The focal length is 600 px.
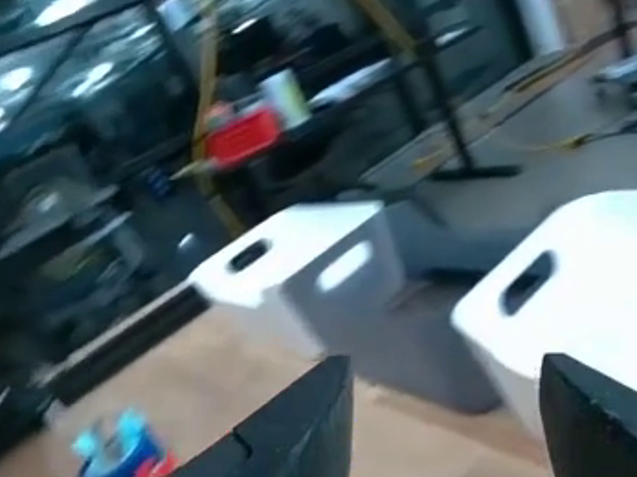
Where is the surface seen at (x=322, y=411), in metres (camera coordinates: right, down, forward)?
(0.001, 0.023, 0.080)

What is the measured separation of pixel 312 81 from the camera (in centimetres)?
365.9

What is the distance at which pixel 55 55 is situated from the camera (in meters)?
3.454

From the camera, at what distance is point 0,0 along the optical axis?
11.025 feet

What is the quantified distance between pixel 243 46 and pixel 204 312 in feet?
10.939

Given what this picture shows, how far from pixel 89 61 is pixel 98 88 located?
0.150m

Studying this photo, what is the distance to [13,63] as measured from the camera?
338.1 centimetres

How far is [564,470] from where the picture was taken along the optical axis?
86 mm

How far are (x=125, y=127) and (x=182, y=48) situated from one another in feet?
1.896

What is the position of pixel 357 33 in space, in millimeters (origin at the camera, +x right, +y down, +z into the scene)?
(279, -1390, 4132)

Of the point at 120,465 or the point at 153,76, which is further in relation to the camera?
the point at 153,76

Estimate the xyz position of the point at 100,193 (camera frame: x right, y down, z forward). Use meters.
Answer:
(-1.188, -0.241, 3.498)

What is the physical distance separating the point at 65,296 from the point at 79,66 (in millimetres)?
1254

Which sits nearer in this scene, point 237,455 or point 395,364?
point 237,455

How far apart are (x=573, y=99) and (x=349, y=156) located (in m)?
1.605

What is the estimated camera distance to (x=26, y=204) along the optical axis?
3.355 metres

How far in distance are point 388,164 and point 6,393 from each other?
153.43 inches

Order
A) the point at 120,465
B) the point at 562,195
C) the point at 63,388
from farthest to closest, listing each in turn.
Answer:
the point at 562,195
the point at 63,388
the point at 120,465

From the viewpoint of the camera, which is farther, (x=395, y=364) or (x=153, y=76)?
(x=153, y=76)

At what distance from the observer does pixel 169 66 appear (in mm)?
3653

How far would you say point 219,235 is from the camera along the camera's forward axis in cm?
370.9

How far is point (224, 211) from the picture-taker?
3200 mm

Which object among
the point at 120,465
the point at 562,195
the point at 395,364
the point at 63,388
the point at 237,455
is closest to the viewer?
the point at 237,455
